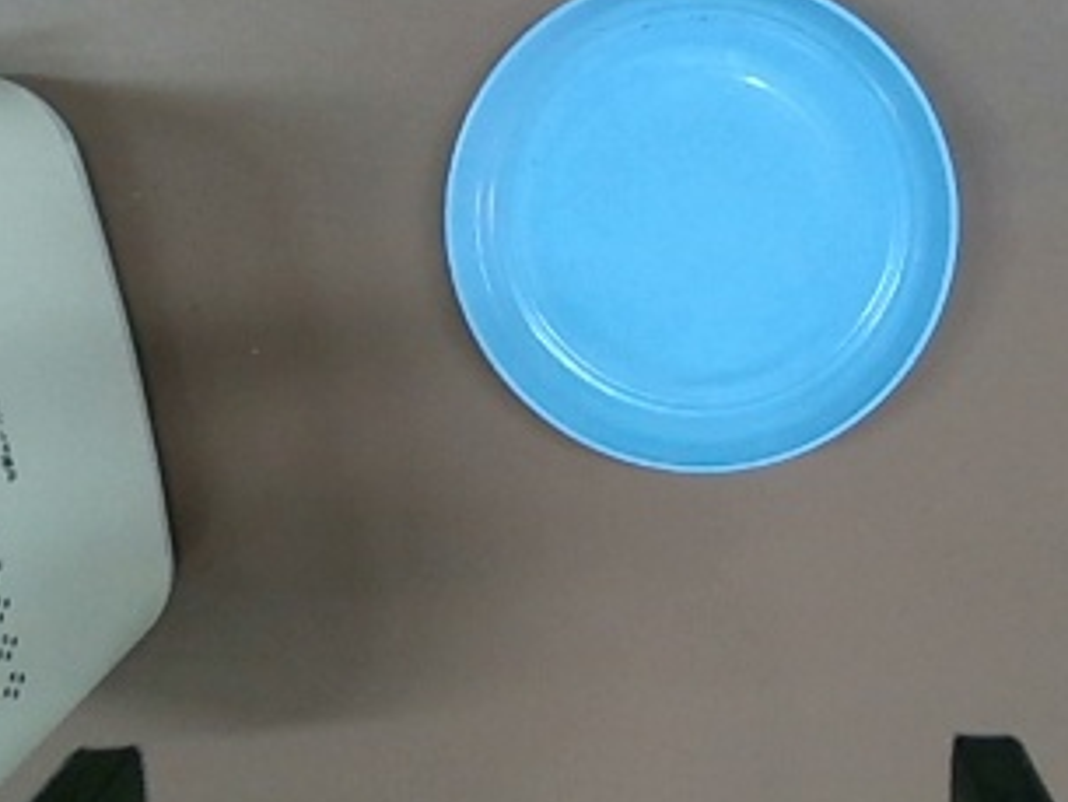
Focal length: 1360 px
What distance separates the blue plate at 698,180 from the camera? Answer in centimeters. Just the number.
54.0

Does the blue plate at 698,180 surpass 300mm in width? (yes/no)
no

